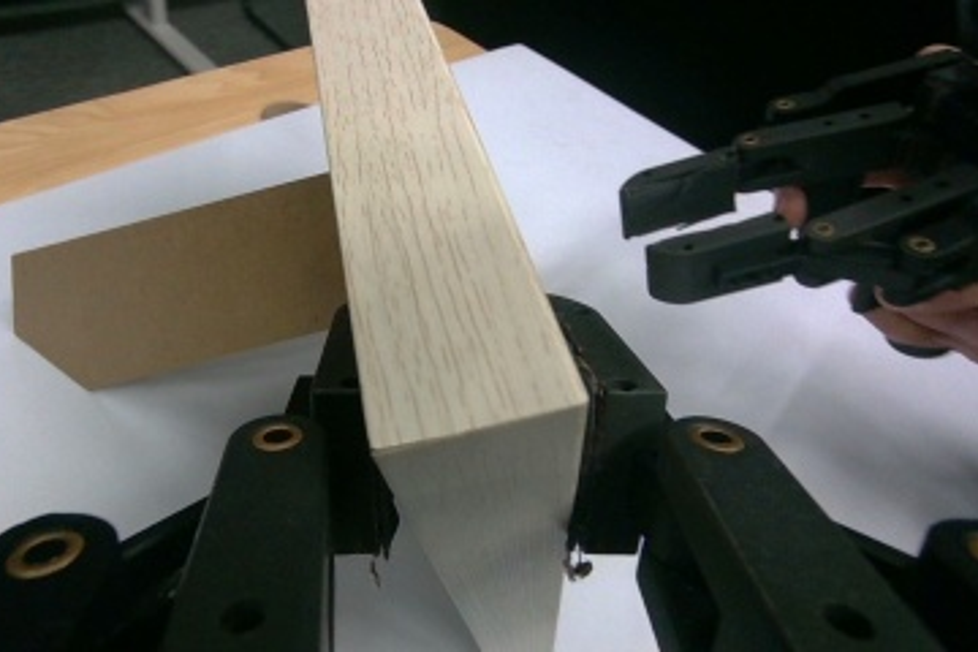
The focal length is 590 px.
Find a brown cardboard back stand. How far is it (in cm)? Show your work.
Pixel: (172, 292)
Edges: (161, 218), (199, 362)
Apparent span = √((199 − 161)² + (362 − 218)²) = 149 px
Physical span ≈ 5.9 cm
Distance = focal length × physical span ÷ apparent span = 590 × 5.9 ÷ 149 = 23.4 cm
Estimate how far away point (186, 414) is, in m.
0.251
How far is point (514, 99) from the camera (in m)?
0.492
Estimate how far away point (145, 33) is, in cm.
165.3
